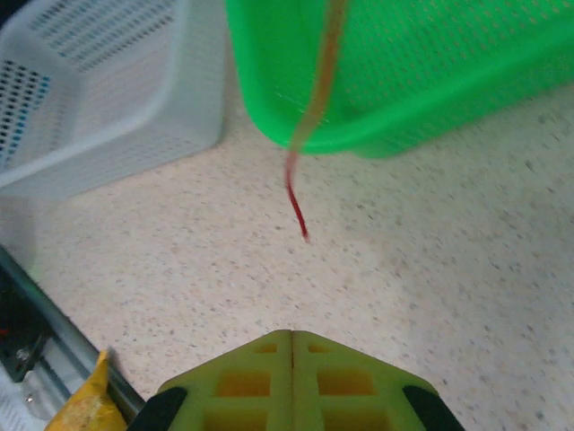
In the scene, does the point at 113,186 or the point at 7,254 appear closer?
the point at 113,186

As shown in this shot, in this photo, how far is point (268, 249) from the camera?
29.3cm

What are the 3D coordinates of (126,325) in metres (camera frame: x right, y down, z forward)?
(-0.160, 0.105, 0.346)

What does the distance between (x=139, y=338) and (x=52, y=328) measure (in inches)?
5.89

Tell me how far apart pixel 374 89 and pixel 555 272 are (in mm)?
181

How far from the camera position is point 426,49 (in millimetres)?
272

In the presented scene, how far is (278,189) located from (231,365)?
23.9 centimetres

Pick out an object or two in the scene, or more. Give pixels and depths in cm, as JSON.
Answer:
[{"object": "green basket", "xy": [404, 72], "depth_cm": 27.6}]

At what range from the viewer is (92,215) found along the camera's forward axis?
428mm

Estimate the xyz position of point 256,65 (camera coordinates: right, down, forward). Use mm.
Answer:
(-20, -99, 225)

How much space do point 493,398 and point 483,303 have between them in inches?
2.03

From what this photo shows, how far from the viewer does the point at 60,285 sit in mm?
418

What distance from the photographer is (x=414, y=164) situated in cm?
25.5

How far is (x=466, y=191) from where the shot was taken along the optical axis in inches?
9.15

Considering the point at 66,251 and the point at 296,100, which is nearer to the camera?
the point at 296,100

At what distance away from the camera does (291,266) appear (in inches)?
10.97

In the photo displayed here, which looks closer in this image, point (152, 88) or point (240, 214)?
point (240, 214)

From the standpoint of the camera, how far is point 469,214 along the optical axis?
227 millimetres
